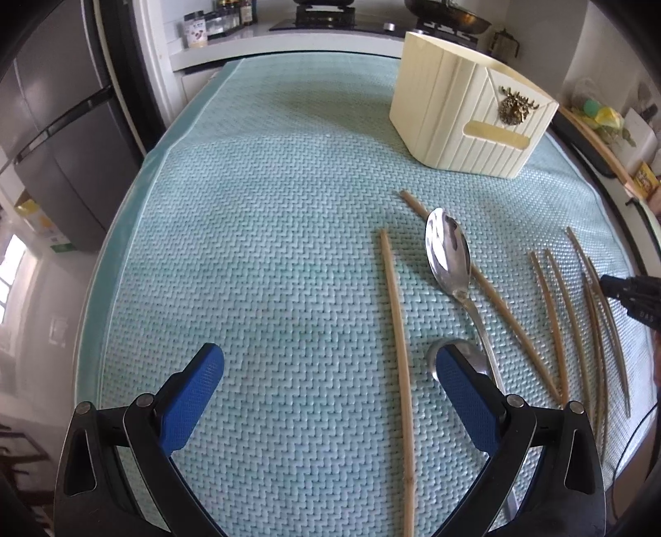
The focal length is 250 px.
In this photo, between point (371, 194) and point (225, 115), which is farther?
point (225, 115)

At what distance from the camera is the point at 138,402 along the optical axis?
0.203ft

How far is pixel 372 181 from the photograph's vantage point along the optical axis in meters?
0.216

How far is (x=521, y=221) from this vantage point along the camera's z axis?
205mm

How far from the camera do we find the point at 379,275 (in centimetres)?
17.2

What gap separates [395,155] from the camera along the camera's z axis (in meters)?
0.239

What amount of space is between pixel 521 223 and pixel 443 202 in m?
0.094

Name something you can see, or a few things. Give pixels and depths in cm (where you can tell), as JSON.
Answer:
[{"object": "grey fridge", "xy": [54, 136]}, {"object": "small spoon", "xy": [471, 349], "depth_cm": 14.7}, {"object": "stove", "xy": [326, 16]}, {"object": "teal woven mat", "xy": [256, 231], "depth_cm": 18.4}, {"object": "large spoon", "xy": [448, 256], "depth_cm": 16.3}, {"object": "chopstick", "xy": [398, 355], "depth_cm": 14.5}]

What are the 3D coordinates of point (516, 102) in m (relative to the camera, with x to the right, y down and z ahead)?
(0.172, -0.157, 0.145)

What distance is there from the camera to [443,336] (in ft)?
0.500

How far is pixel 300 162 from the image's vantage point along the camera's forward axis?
0.732 ft

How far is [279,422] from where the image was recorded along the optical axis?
0.125 meters

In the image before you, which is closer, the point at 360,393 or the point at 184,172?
the point at 360,393

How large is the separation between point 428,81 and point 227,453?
32.2 centimetres

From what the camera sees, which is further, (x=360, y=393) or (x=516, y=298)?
(x=516, y=298)

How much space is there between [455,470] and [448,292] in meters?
0.123

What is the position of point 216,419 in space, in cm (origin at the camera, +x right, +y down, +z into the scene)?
(-6.6, 8.5, 12.2)

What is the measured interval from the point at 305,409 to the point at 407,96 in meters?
0.295
